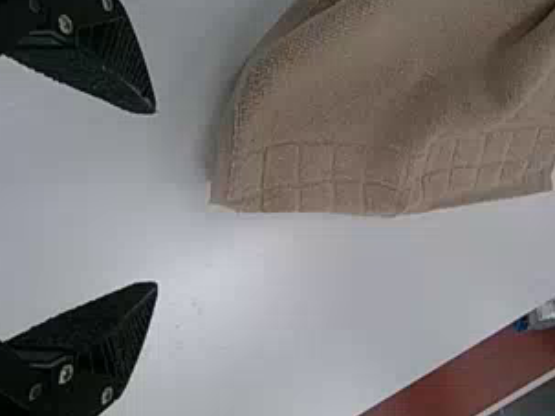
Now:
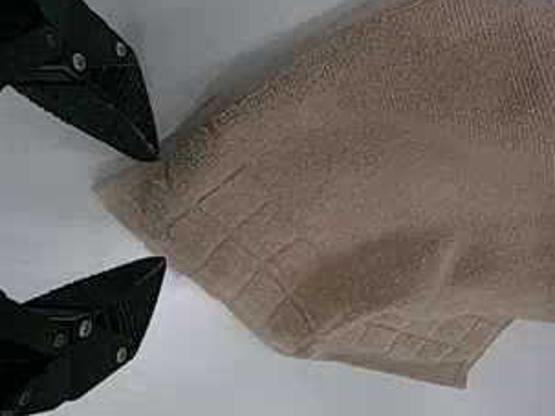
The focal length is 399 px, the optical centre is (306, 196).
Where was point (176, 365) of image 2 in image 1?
[325, 227]
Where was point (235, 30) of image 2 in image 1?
out of view
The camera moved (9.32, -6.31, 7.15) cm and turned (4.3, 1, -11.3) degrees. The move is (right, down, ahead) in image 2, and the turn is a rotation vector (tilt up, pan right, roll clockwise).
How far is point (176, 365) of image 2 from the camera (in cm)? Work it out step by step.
In image 1: (325, 227)
Lens distortion: small
With the camera's turn undone = (325, 227) rotated by (-4.3, -1, 11.3) degrees = (309, 260)
Shift in x = 309 - 176 = 133 px
Pixels from centre = 309 - 306 = 3 px
Depth = (focal length * move right - pixels from centre * move ahead) / shift = (399 * 9.32 - 3 * 7.15) / 133 = (3718.68 - 21.45) / 133 = 3697.23 / 133 = 27.8 cm
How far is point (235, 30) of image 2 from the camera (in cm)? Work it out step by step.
In image 1: out of view, so can't triangulate
Depth by eye: about 18.8 cm
